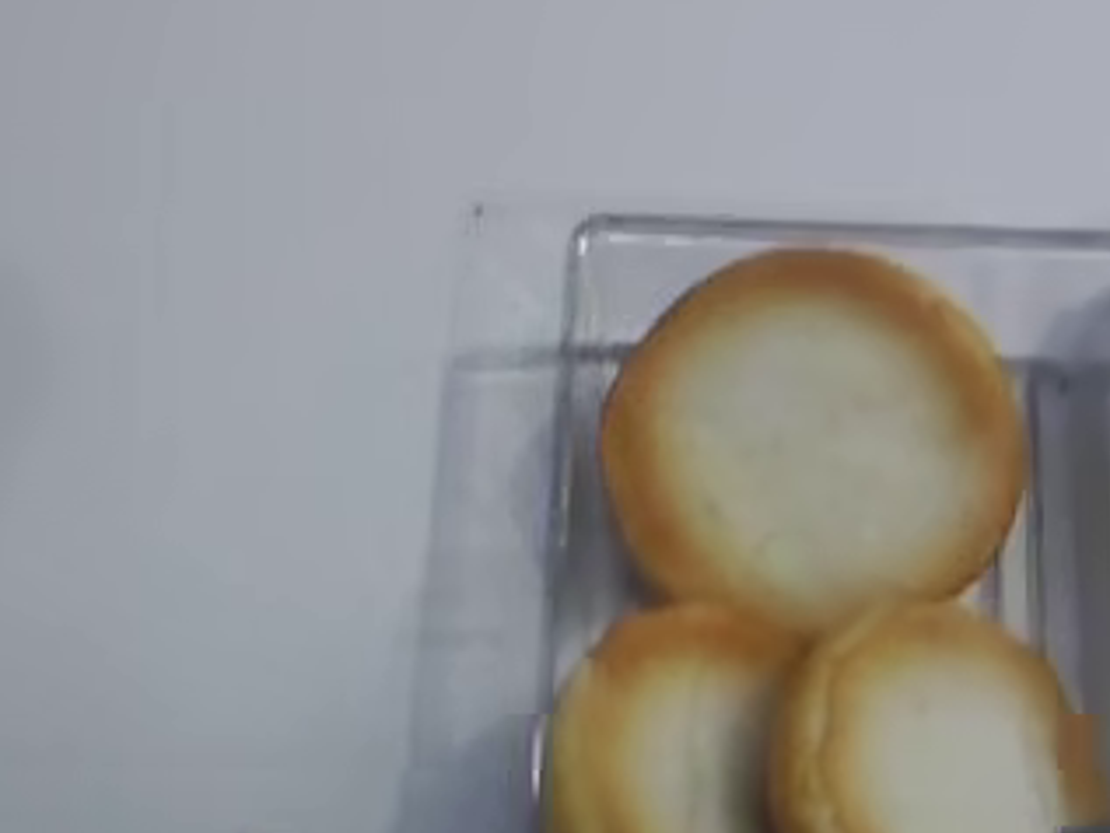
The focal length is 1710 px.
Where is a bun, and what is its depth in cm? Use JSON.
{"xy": [817, 467], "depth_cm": 37.6}
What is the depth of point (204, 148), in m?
0.458
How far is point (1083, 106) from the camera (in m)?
0.458
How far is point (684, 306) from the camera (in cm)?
38.2
